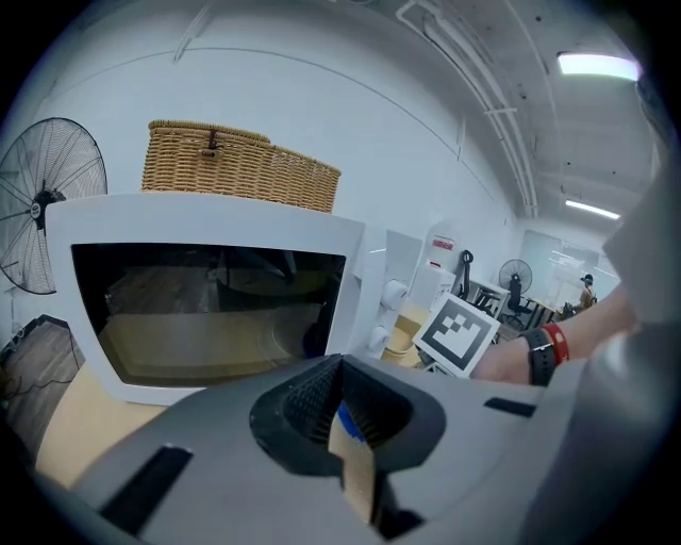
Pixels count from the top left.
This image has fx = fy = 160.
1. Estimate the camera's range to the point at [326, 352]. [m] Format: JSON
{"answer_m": 0.204}
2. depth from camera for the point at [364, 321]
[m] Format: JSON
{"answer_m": 0.181}
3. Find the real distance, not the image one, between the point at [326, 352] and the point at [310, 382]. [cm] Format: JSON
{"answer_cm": 14.2}
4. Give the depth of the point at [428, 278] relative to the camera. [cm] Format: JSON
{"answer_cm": 147.9}
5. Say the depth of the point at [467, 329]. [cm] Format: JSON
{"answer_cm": 12.4}
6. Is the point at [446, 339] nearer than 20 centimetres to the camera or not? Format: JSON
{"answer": true}
